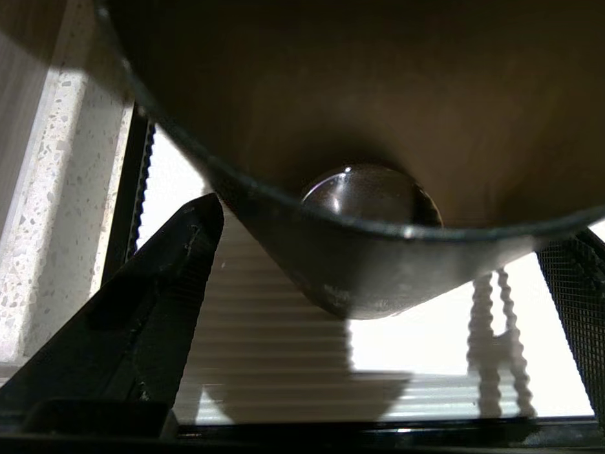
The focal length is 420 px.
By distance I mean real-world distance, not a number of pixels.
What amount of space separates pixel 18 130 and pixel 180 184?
0.297 feet

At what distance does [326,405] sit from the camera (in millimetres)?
134

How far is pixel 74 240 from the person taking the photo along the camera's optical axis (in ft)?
0.693

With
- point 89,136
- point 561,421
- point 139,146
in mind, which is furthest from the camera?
point 89,136

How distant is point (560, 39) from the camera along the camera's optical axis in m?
0.075

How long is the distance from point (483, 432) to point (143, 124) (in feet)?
0.567

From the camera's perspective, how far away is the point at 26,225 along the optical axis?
193mm

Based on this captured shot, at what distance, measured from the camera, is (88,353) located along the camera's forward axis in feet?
0.253

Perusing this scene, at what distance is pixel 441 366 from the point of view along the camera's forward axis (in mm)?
135

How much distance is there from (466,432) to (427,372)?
0.022m

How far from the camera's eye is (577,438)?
0.123m

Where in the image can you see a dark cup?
[419,154]

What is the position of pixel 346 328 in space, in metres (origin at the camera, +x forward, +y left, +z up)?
(0.142, -0.015, -0.035)

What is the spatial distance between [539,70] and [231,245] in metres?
0.113

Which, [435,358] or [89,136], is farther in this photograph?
[89,136]

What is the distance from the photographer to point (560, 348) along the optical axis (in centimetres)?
13.4

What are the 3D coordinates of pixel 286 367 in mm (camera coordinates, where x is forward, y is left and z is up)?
(139, 5, -47)

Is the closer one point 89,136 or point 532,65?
point 532,65
